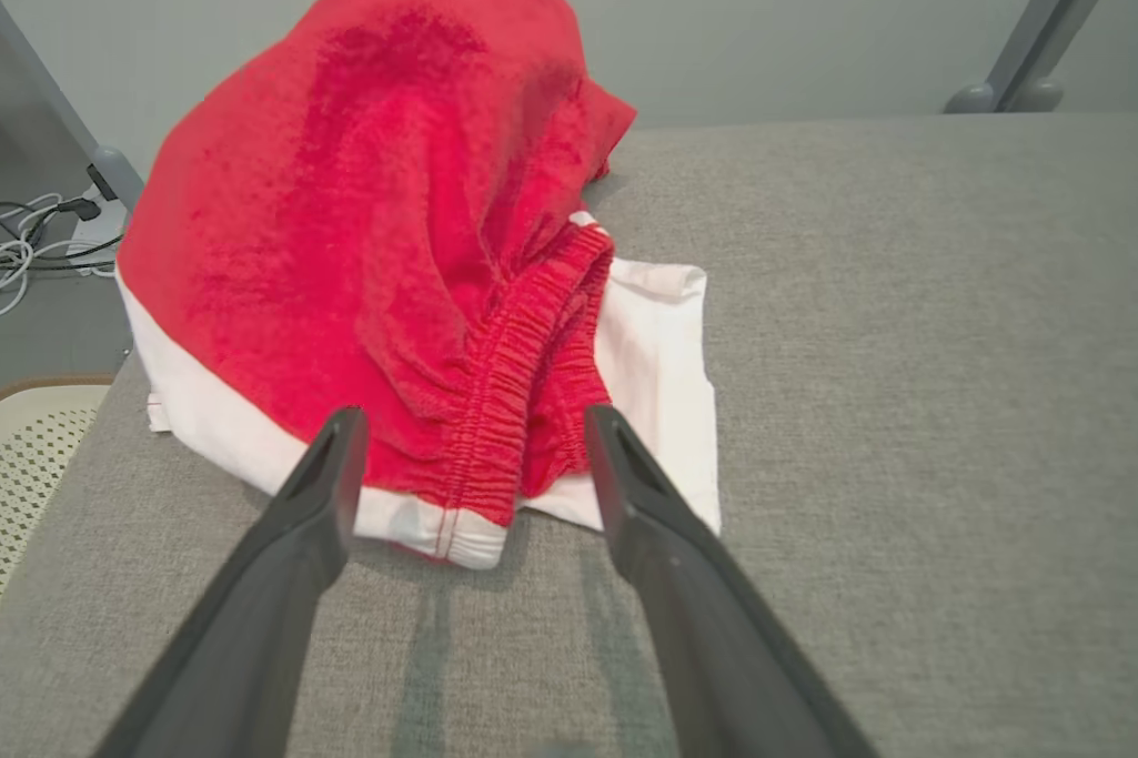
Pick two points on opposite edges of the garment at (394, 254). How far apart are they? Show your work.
Real span ~ 16.3 cm
Edges: (128, 232), (611, 272)
Span in pixels = sqrt((611 - 128)**2 + (272 - 232)**2) = 485 px
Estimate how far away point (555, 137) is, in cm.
17.4
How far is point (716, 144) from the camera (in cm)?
30.4
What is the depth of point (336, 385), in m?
0.156
